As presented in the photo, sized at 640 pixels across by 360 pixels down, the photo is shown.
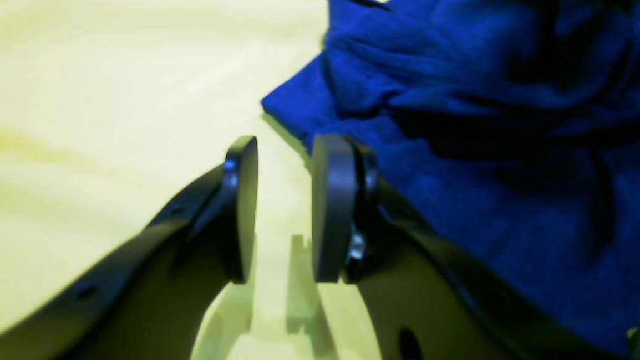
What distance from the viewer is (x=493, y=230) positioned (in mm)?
182

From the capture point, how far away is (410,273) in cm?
7.6

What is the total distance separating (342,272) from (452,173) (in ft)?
0.367

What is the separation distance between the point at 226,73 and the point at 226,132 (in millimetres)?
41

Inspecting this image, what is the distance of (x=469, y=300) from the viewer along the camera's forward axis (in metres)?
0.059

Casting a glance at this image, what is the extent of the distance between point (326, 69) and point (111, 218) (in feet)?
0.502

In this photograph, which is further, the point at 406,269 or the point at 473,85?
the point at 473,85

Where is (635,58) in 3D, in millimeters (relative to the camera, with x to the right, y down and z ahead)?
(187, -72, 211)

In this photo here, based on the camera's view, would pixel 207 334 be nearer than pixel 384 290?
No

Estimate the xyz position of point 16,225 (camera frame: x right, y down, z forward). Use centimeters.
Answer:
(-17.5, 2.6, 18.4)

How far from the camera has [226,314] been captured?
0.185 meters

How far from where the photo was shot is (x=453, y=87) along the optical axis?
0.603 ft

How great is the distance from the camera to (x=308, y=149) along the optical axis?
0.192m

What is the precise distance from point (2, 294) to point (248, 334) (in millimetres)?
137

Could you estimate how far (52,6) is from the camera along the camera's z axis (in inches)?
8.51

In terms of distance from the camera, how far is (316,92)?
201 mm

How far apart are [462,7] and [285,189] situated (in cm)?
14.8

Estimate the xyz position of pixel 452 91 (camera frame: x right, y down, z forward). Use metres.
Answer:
(0.069, -0.047, 0.183)

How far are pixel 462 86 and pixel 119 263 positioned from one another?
0.585ft

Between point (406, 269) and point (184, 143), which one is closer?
point (406, 269)

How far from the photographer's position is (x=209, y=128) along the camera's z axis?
0.210 meters
